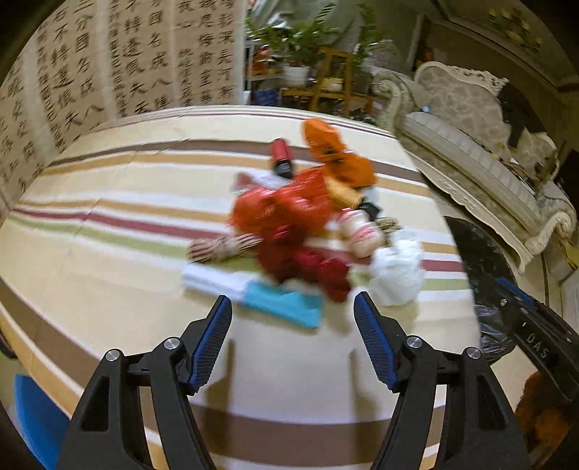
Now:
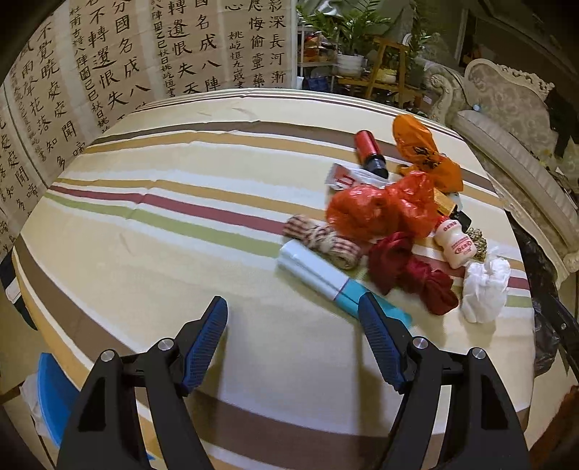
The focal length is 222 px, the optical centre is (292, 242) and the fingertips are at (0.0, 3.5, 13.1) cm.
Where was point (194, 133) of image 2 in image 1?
[133, 154]
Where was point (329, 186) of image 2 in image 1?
[235, 193]
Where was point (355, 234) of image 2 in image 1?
[253, 233]
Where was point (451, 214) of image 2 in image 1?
[357, 206]
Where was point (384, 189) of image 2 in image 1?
[277, 189]
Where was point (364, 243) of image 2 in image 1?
[261, 240]
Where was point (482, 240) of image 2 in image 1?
[396, 227]
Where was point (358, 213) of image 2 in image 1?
[248, 213]
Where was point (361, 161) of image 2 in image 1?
[273, 166]
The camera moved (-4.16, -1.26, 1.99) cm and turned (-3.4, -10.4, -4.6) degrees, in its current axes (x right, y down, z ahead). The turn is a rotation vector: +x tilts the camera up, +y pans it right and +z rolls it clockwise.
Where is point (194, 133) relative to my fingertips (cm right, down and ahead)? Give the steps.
In image 1: (133, 154)
Lens distortion: too large to triangulate
Depth by eye ≈ 25.4 cm
Right of the camera ≈ -13.3 cm
Down from the camera ≈ -14.8 cm
Offset = (right, down, depth) − fingertips = (-13.3, -14.8, 25.4) − (0.0, 3.5, 13.1) = (-13.3, -18.3, 12.3) cm
Is that point where the fingertips would close? no
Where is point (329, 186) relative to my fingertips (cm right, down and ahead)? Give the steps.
In image 1: (235, 193)
Lens distortion: small
With the camera's turn undone = (235, 193) rotated by (3.4, 10.4, 4.6) degrees = (280, 178)
Shift in x = 280 − 329 = -49 px
Pixels from centre = 280 − 292 = -12 px
Depth = (focal length × move right − pixels from centre × move ahead) / shift = (222 × (-4.16) − (-12) × 1.99) / (-49) = (-923.52 − (-23.88)) / (-49) = -899.64 / (-49) = 18.4 cm
Right of the camera ≈ 3.2 cm
Down from the camera ≈ -4.8 cm
Offset = (right, down, depth) − fingertips = (3.2, -4.8, 18.4) − (0.0, 3.5, 13.1) = (3.2, -8.3, 5.3) cm
Is that point where the fingertips would close? no
